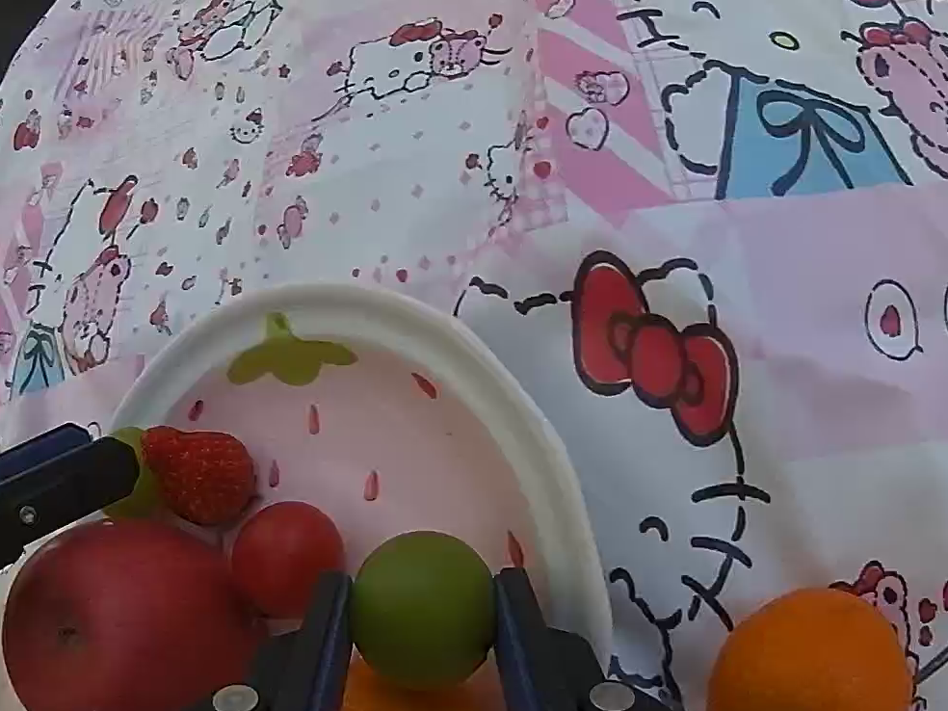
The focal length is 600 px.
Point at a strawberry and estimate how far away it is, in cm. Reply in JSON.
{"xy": [203, 472], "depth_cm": 17.4}
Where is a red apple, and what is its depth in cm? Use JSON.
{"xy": [129, 620], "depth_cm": 13.7}
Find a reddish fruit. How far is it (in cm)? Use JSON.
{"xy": [289, 542], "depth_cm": 15.6}
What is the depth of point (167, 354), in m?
0.196
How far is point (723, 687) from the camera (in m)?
0.095
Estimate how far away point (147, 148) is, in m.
0.263
